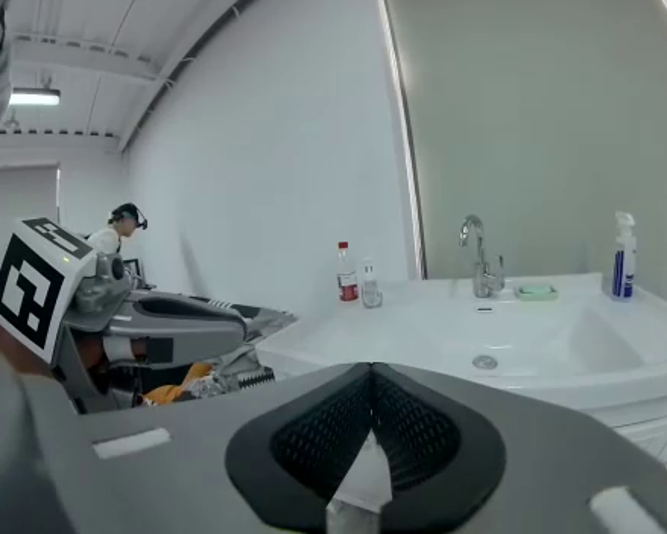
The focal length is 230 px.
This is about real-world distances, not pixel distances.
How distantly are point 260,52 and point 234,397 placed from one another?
1.634 meters

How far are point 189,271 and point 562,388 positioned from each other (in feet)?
7.282

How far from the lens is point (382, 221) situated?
2.725 feet

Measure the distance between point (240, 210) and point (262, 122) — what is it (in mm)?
499

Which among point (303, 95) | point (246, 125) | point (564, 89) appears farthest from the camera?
point (246, 125)

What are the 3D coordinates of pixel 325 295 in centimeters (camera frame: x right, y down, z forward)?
(-3.5, 13.1, 104.7)

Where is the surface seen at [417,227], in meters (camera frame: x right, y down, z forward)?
(0.350, -0.165, 0.912)

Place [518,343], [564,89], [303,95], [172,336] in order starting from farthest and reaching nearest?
1. [303,95]
2. [564,89]
3. [518,343]
4. [172,336]

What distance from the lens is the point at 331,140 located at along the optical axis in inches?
34.59

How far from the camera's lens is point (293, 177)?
1021mm

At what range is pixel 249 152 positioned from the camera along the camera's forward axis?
1.161m

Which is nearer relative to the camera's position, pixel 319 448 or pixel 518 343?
pixel 319 448

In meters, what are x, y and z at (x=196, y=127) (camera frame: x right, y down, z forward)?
(-1.060, -1.006, 1.452)

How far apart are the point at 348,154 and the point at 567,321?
2.959ft

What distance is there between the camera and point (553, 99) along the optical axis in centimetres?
49.2

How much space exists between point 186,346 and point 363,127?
2.971ft

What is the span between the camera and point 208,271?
5.291 ft

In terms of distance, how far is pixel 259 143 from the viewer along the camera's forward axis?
1.112 m

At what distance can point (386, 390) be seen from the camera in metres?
0.088

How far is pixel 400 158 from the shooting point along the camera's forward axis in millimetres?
777

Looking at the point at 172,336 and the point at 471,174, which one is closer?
the point at 172,336

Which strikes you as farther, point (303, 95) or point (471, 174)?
point (303, 95)

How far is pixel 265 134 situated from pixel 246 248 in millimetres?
630
